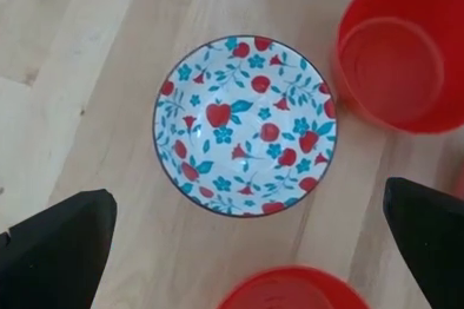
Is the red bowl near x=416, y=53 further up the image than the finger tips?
yes
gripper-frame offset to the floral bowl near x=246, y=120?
right: 1.6 centimetres, down: 4.0 centimetres, forward: 18.0 centimetres
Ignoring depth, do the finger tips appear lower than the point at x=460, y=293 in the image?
no
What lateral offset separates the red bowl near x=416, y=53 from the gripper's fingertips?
right: 15.9 centimetres
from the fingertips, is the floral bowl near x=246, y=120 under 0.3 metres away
yes
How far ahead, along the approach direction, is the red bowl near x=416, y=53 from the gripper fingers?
22.0 centimetres
